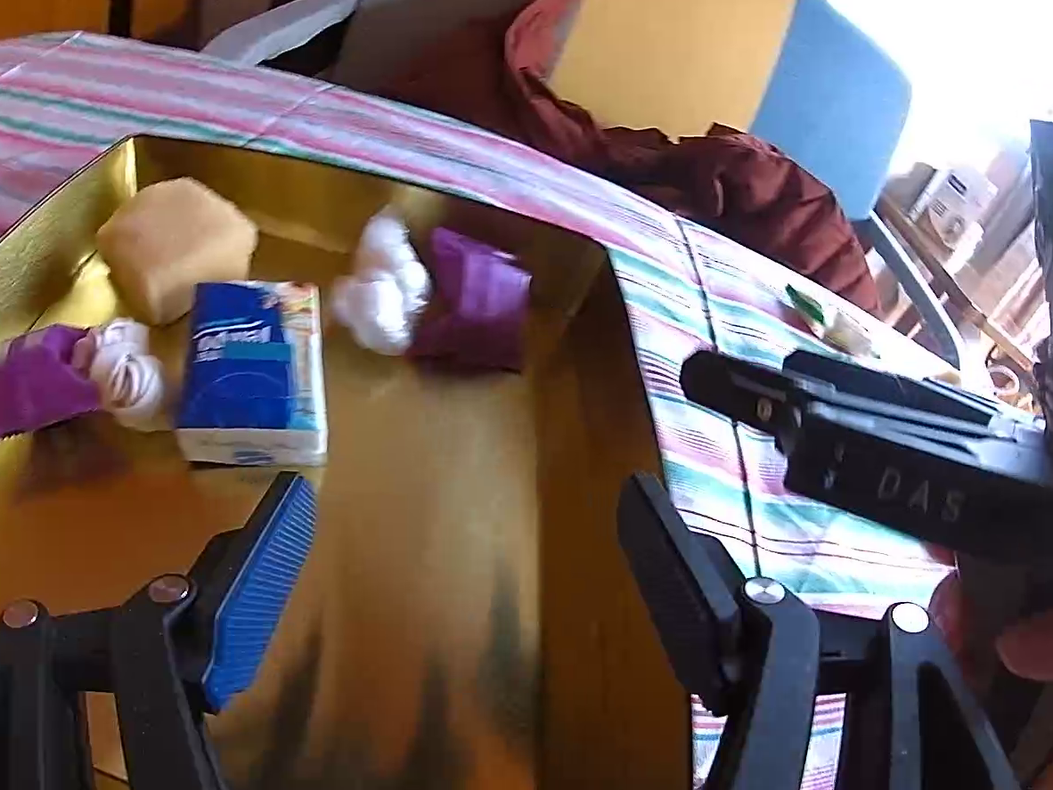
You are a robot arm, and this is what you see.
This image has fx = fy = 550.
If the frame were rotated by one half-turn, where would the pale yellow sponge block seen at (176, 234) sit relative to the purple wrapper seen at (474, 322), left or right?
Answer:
Right.
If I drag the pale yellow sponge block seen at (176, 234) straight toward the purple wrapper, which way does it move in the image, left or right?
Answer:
Right.
